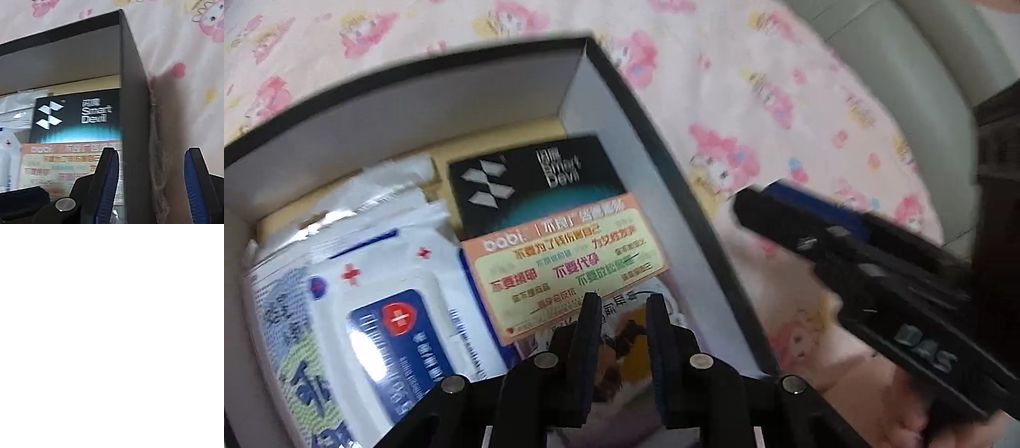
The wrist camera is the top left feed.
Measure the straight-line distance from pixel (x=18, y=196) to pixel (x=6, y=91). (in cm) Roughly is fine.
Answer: It's about 19 cm.
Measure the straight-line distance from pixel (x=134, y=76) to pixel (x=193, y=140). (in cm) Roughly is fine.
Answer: It's about 8 cm.
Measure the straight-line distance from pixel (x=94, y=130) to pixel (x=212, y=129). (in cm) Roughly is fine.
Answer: It's about 11 cm.
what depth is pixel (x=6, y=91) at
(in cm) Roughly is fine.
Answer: It's about 32 cm away.
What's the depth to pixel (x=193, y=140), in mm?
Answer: Looks like 229 mm.
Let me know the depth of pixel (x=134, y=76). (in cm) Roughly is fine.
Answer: It's roughly 21 cm from the lens.
